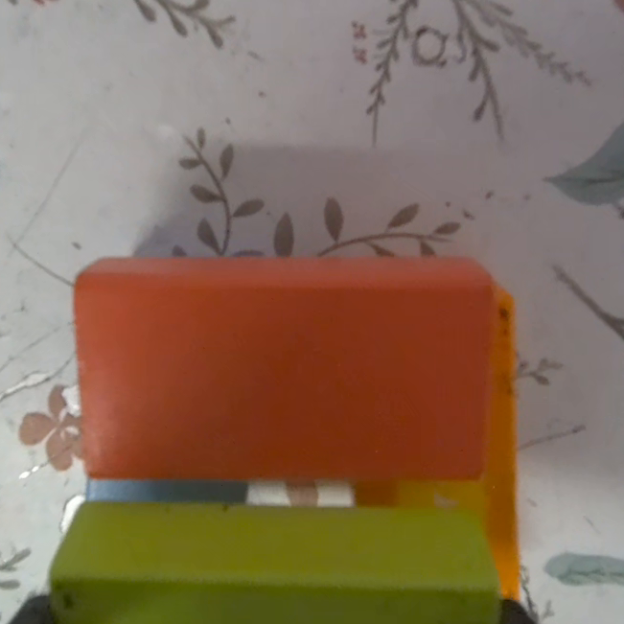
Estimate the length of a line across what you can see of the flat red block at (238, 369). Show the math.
Actual size ≈ 6.0 cm
Opposite edges: (79, 369), (496, 369)
Size in the image = 496 - 79 = 417 px
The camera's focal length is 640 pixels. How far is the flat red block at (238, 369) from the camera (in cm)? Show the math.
Distance from the camera = focal length × actual size / size in the image = 640 × 6.0 / 417 = 9.2 cm
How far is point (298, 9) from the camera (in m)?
0.112
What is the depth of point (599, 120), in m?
0.113
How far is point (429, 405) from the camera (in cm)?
9.2
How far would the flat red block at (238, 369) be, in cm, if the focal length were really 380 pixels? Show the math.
Distance from the camera = focal length × actual size / size in the image = 380 × 6.0 / 417 = 5.5 cm
